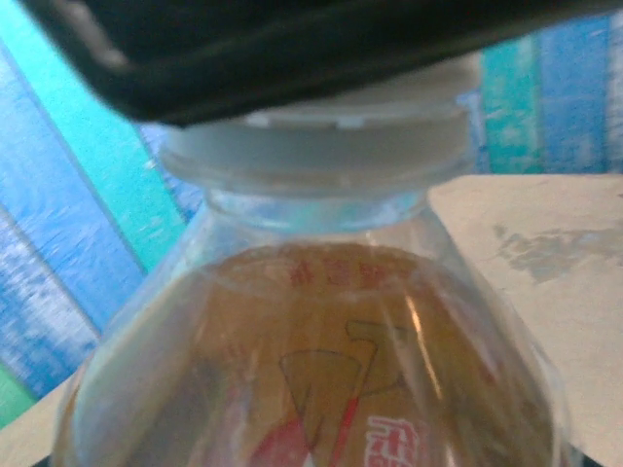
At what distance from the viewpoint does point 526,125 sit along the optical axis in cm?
57.8

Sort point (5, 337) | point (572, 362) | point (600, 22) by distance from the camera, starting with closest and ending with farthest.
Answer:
point (572, 362), point (5, 337), point (600, 22)

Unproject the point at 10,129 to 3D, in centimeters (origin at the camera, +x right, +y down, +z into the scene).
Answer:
(-34.4, -11.8, 42.7)

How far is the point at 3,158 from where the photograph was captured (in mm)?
424

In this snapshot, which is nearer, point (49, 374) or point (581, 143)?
point (49, 374)

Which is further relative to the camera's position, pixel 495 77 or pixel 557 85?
pixel 495 77

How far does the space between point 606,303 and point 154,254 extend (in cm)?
54.6

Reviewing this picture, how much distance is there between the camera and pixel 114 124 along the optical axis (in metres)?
0.51

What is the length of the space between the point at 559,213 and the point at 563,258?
92mm

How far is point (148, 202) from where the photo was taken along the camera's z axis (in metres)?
0.55

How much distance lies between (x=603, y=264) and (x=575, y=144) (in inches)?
10.44

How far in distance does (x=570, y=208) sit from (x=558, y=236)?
6.3 centimetres

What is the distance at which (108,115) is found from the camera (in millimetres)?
503

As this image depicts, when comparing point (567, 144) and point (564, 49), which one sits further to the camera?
point (567, 144)

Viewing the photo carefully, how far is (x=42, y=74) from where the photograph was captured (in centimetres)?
44.5

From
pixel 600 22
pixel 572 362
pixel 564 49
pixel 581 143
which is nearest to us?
pixel 572 362

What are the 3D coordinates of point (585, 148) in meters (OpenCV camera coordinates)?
(0.397, -0.125, 0.547)

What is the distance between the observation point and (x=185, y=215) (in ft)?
1.95

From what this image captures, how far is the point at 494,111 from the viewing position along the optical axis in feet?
1.95

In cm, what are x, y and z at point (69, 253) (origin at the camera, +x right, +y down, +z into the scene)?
(-31.0, 2.5, 47.9)

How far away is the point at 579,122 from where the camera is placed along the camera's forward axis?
1.750ft

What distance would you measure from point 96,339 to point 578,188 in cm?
66.8

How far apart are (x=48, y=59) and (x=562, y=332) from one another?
615mm
